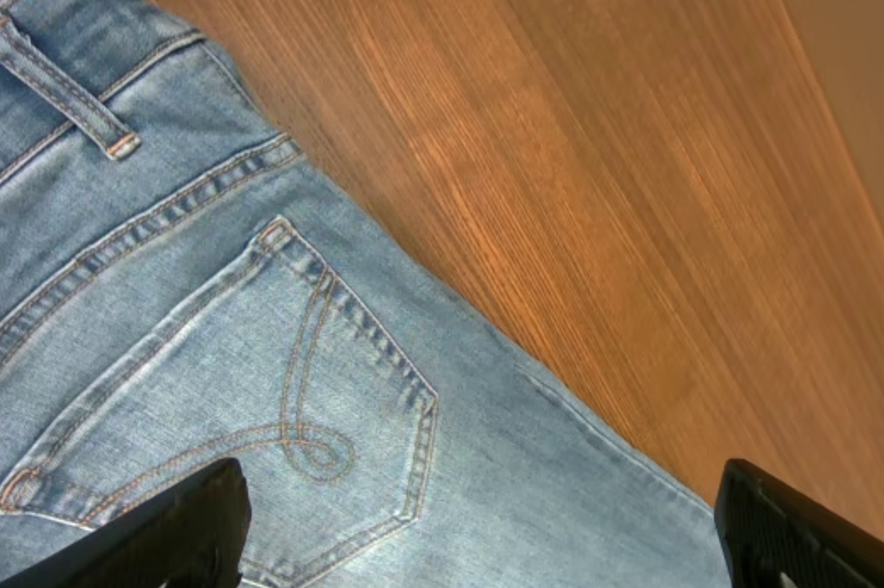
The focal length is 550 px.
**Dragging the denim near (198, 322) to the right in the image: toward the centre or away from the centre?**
Toward the centre.

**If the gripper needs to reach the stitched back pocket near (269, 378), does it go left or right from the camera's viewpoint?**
Left.

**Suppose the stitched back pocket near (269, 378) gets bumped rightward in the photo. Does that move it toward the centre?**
Yes.

